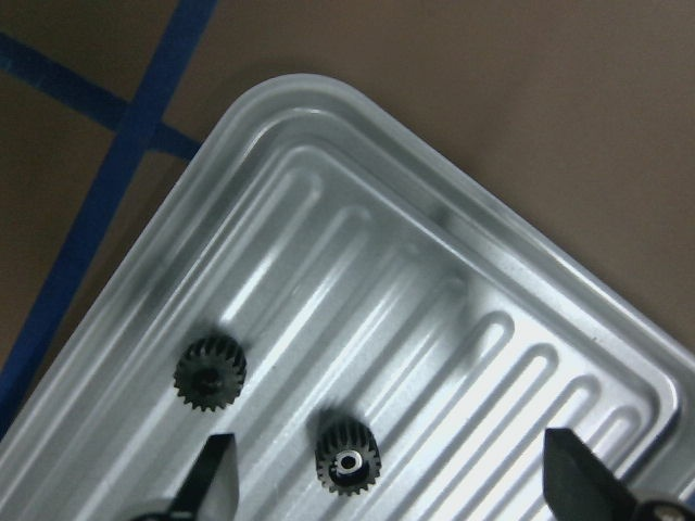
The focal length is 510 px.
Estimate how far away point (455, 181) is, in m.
0.158
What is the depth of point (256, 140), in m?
0.154
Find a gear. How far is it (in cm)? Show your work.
Pixel: (211, 368)
Edge pixels: (199, 406), (223, 336)
Size in the image = √((223 - 199)² + (406 - 336)²) = 74 px
Actual size ≈ 2.2 cm
Distance = focal length × actual size / size in the image = 510 × 2.2 / 74 = 15.2 cm
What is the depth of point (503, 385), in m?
0.176
